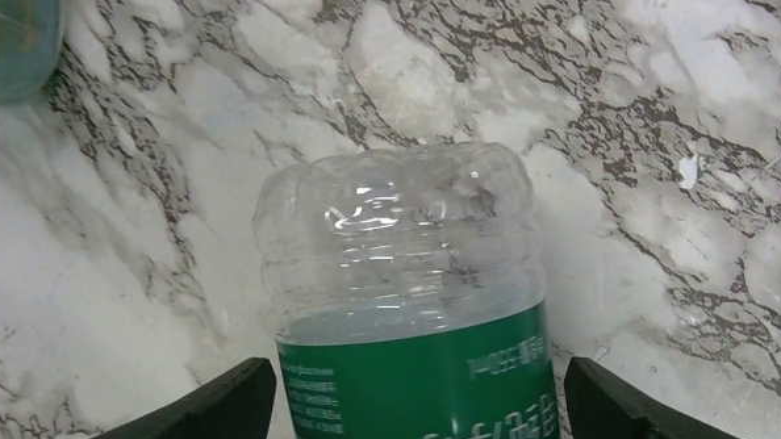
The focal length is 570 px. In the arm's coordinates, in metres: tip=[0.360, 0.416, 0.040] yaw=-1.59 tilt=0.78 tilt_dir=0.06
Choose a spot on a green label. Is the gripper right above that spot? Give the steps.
Green label: at (424, 412)
Spot straight below the gripper: (416, 368)
Gap right in the image ~ 0.006 m
Gap up in the image ~ 0.000 m
Image right, in the arm's axes = (cos(yaw), sin(yaw)) = (cos(-1.59), sin(-1.59)) = (-0.019, -1.000)
Image up, in the arm's axes = (-sin(yaw), cos(yaw)) = (1.000, -0.019)
Move = gap right * image right + gap up * image up = 0.006 * (-0.019, -1.000) + 0.000 * (1.000, -0.019) = (0.000, -0.006) m
New position = tip + move = (0.360, 0.416) + (0.000, -0.006) = (0.360, 0.410) m
Distance to move = sqrt(0.000**2 + (-0.006)**2) = 0.006 m
Lined up (within 0.02 m)? 0.006 < 0.02, so yes
